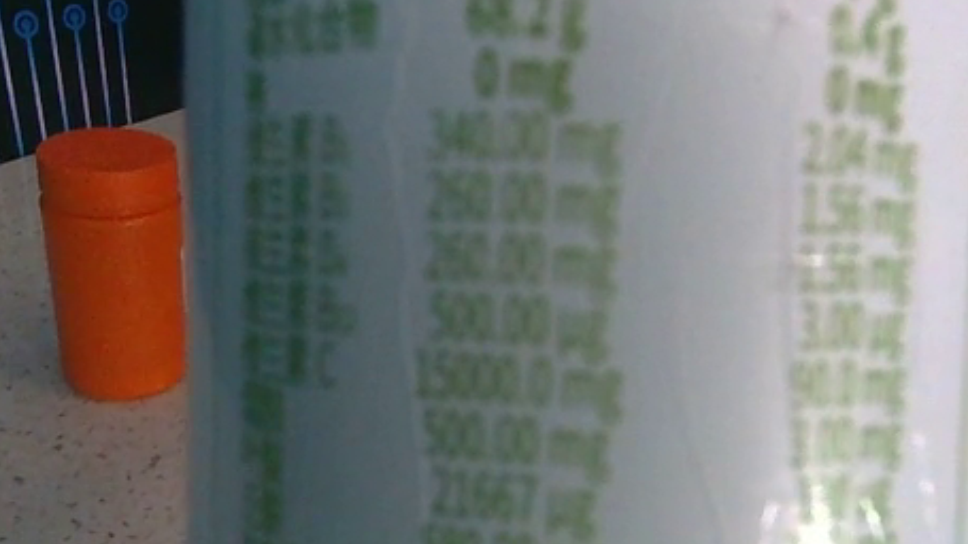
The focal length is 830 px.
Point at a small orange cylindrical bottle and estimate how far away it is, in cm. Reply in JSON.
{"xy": [107, 179], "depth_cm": 31.4}
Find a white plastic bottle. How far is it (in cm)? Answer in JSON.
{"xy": [613, 83], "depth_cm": 4.3}
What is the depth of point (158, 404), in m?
0.363
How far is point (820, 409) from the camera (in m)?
0.045
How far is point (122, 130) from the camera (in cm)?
34.8
